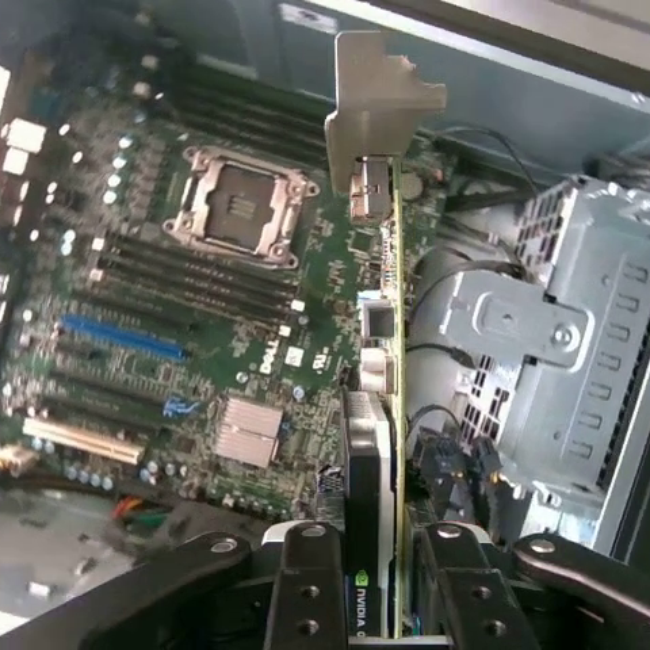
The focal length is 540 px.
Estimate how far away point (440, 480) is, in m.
0.333
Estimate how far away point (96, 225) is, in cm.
39.1
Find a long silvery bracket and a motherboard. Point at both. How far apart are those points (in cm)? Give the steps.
Long silvery bracket: pixel (382, 98), depth ≈ 12.5 cm
Motherboard: pixel (180, 359), depth ≈ 39.6 cm
Gap in the image plane ≈ 15.2 cm
Depth gap = 39.6 − 12.5 = 27.1 cm
Distance = √(gap in the image plane² + depth gap²) = √(15.2² + 27.1²) = 31.1 cm
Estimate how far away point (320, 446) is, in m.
0.405
